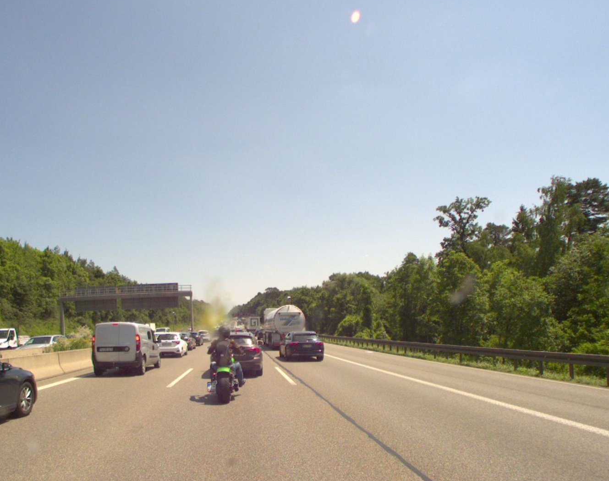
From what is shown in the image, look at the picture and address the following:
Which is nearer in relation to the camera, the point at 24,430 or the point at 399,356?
the point at 24,430

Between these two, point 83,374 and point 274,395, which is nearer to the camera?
point 274,395

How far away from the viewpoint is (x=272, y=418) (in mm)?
7213

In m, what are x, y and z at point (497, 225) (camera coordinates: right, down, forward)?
(30.29, -1.63, 79.16)

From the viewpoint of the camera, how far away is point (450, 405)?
348 inches

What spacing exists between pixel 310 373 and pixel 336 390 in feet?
14.2

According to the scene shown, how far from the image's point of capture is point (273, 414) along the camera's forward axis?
25.0ft

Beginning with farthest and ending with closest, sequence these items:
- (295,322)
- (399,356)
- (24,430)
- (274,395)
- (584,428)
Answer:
1. (295,322)
2. (399,356)
3. (274,395)
4. (584,428)
5. (24,430)

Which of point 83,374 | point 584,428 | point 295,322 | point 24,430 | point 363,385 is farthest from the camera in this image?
point 295,322

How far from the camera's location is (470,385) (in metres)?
12.1

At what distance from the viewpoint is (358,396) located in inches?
391

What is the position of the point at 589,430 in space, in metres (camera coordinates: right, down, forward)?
(4.10, 2.76, 6.79)

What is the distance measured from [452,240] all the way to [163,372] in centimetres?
5638

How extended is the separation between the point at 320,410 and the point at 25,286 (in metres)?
73.8

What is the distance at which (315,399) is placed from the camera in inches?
368

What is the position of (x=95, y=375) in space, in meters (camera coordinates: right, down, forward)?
(-7.35, 4.59, 14.16)

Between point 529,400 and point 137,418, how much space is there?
7.89 metres

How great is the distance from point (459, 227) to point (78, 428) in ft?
211

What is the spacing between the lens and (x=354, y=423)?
22.9 feet

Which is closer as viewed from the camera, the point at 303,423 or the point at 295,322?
the point at 303,423

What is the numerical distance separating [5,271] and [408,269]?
5743 cm

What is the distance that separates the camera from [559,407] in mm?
8793

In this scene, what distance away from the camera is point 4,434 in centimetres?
577
